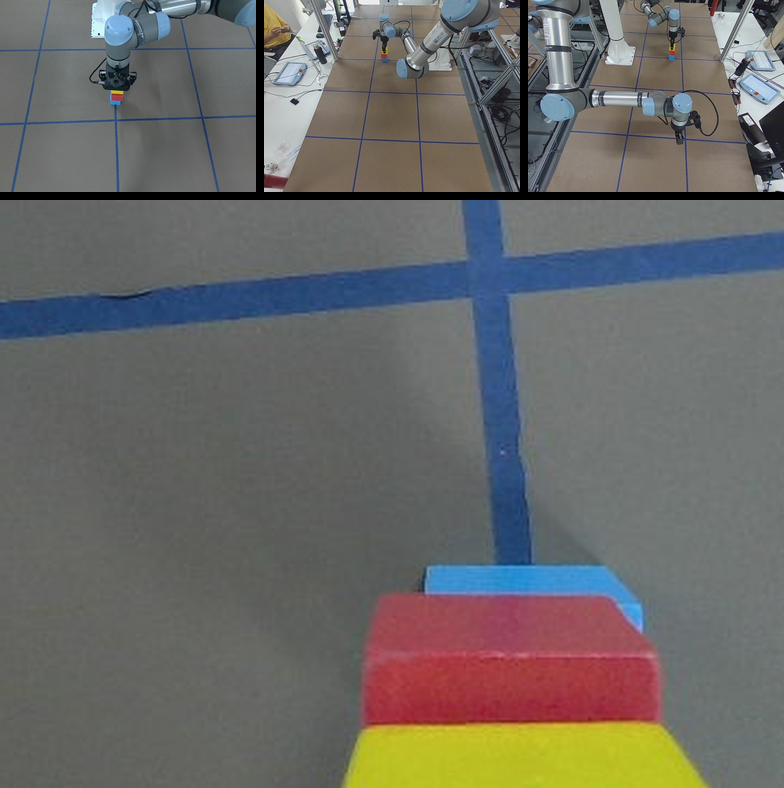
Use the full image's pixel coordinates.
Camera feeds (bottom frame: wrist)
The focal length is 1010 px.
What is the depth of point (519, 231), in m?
0.269
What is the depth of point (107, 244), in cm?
26.7
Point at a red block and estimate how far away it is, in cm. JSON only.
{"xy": [512, 658], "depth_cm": 17.1}
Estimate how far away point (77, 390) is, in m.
0.266
